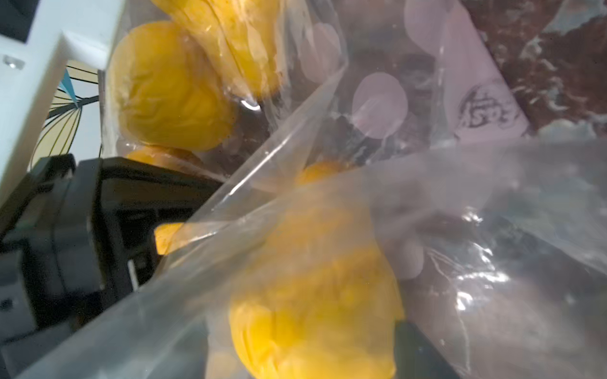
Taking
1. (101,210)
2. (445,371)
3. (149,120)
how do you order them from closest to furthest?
(445,371) → (101,210) → (149,120)

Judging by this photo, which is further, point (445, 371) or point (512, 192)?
point (512, 192)

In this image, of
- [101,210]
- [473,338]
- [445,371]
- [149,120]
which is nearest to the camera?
[445,371]

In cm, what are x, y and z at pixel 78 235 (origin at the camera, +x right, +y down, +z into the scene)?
(-6.3, 1.2, 9.2)

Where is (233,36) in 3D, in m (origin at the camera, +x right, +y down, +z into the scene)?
(-0.033, -0.068, 0.148)

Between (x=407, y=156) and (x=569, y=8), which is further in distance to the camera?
(x=407, y=156)

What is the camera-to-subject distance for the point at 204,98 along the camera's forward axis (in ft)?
0.53

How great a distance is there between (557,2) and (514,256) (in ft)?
0.24

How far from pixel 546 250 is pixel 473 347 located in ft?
0.15

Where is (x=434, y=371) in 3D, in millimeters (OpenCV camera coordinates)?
(29, 37, 77)

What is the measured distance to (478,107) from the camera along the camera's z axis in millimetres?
111

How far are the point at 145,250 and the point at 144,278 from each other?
14mm

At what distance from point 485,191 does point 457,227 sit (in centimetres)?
1.7

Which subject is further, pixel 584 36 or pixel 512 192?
pixel 512 192

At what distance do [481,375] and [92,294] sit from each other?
13.7cm

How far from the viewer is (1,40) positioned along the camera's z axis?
0.284 feet

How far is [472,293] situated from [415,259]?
2.3 cm

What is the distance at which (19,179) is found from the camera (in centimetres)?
10.6

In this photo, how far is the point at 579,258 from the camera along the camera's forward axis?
100 mm

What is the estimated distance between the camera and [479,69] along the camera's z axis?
10.8cm

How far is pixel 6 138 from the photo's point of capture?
95 mm

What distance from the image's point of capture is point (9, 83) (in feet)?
0.31

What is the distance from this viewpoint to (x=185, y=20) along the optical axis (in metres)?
0.15
